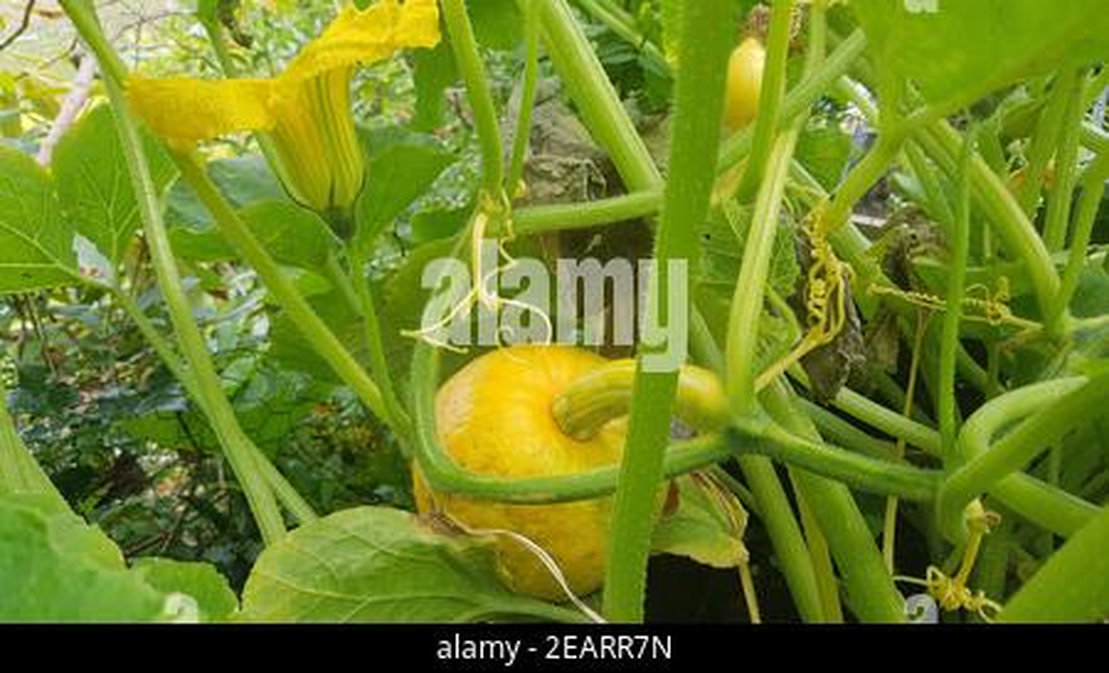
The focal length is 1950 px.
Query: Let's figure out how wide the ripening pumpkin fruit near 523,449 is. Round it.
Result: About 16 cm, judging by the image.
Query: Determine whether the flower petal near 203,107 is narrower than 2 cm.
Result: No.
